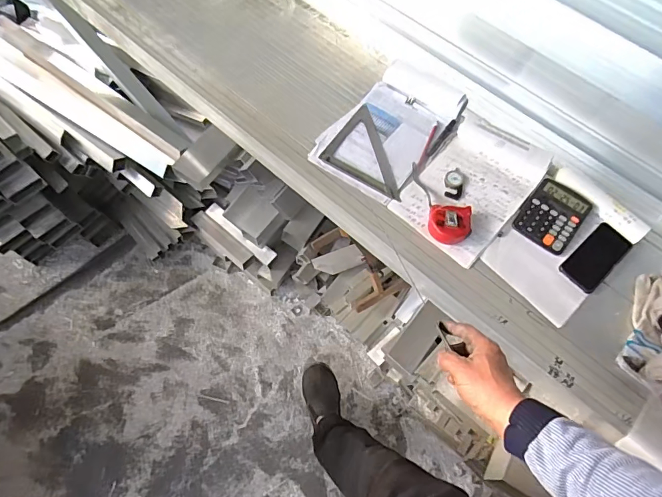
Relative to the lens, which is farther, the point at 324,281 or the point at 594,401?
the point at 324,281

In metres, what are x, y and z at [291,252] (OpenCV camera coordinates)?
(-0.132, 0.013, 1.472)

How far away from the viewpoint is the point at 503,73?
4.070ft

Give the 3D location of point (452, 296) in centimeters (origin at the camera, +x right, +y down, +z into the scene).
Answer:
(24.8, 9.8, 86.6)

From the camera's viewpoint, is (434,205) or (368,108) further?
(368,108)

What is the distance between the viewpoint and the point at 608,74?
1.549 m

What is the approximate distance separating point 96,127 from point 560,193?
53.78 inches

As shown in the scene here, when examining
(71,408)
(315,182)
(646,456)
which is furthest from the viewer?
(71,408)

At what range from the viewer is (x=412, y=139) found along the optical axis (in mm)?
1041

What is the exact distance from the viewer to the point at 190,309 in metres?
1.469

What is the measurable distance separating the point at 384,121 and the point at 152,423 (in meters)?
1.071

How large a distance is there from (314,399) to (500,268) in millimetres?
645

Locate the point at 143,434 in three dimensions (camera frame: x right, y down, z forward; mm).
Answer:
(-538, 535, 1273)

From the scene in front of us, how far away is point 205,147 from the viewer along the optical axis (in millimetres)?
1416

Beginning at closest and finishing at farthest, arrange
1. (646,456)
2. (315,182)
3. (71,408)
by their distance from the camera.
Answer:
(646,456)
(315,182)
(71,408)

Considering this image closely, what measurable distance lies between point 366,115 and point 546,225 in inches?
19.37

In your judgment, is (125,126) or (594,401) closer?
(594,401)

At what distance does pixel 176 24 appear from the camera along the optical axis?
47.91 inches

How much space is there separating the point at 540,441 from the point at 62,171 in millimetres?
1512

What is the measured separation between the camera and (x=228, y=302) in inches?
58.16

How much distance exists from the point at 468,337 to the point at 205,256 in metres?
1.171

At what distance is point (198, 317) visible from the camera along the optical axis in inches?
57.18

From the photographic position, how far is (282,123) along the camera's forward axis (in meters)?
1.052
